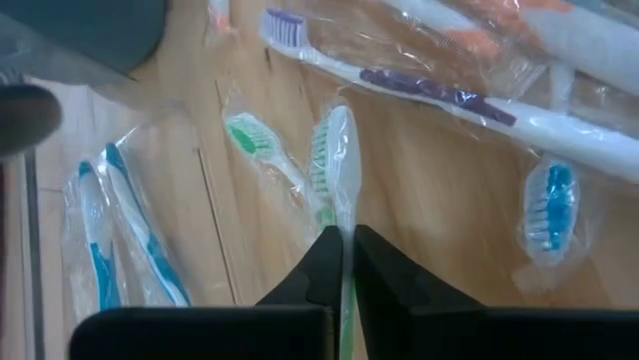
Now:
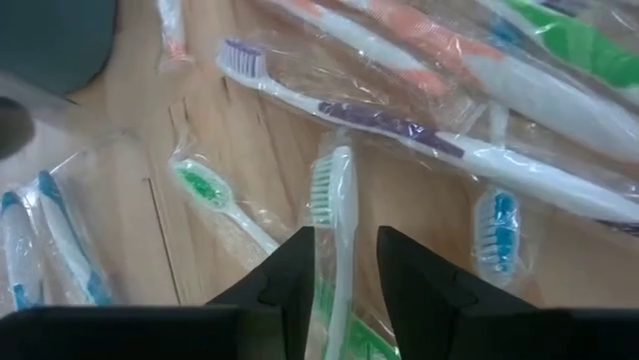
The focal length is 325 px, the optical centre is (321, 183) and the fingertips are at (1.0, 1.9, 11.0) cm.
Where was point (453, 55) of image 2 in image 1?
[510, 10]
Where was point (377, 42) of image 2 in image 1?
[424, 2]
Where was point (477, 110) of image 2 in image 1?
[534, 72]
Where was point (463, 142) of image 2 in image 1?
[516, 108]
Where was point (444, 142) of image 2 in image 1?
[494, 109]
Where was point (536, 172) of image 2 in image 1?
[603, 141]
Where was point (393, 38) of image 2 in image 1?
out of view
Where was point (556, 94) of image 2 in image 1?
[634, 48]
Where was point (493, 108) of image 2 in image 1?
[555, 70]
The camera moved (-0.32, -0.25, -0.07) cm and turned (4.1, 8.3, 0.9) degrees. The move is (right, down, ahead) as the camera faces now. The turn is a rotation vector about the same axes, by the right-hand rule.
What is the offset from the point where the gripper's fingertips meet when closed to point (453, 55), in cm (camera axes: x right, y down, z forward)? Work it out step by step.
In image 1: (510, 10)
Lens distortion: small
Corrected for the turn = (510, 10) rotated by (-4.1, -8.3, -0.9) degrees = (444, 47)
Shift in x = 444 - 453 = -9 px, too small to triangulate
Depth ≈ 11.7 cm
Right of the camera = (x - centre x) * depth / focal length = (453 - 321) * 11.7 / 325 = 4.8 cm
Down from the camera = (y - centre y) * depth / focal length = (55 - 183) * 11.7 / 325 = -4.6 cm
Offset = (right, down, depth) - fingertips = (4.8, -4.6, 11.7) - (1.0, 1.9, 11.0) = (3.8, -6.5, 0.7) cm
Between the fingers? no
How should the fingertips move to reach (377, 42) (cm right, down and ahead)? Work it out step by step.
In image 1: (424, 2)
Lens distortion: small
Corrected for the turn = (424, 2) rotated by (-4.1, -8.3, -0.9) degrees = (369, 36)
Shift in x = 369 - 377 = -8 px, too small to triangulate
Depth ≈ 13.0 cm
Right of the camera = (x - centre x) * depth / focal length = (377 - 321) * 13.0 / 325 = 2.2 cm
Down from the camera = (y - centre y) * depth / focal length = (42 - 183) * 13.0 / 325 = -5.6 cm
Offset = (right, down, depth) - fingertips = (2.2, -5.6, 13.0) - (1.0, 1.9, 11.0) = (1.2, -7.5, 2.0) cm
Between the fingers? no
